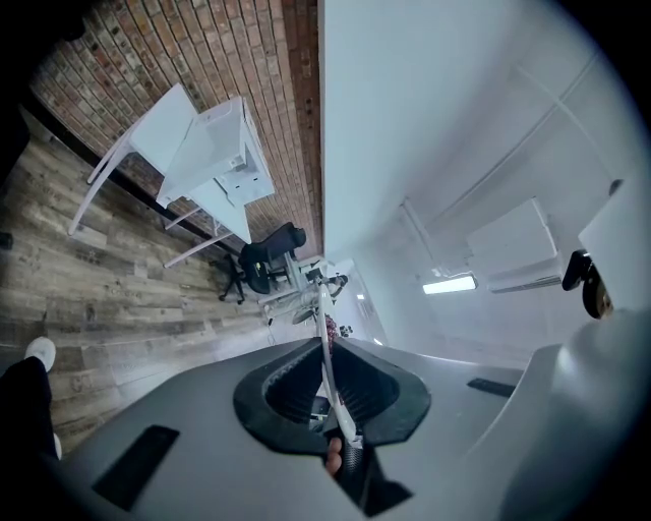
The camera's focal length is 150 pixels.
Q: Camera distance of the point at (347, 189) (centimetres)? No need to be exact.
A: Roughly 142 cm
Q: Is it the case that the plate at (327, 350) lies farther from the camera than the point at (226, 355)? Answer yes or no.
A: No
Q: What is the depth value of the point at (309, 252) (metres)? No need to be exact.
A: Roughly 3.22 m
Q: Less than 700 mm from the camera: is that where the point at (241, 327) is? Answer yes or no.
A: No
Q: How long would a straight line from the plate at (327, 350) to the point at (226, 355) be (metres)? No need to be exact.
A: Roughly 1.77 m
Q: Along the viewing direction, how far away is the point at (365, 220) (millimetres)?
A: Roughly 2122 mm
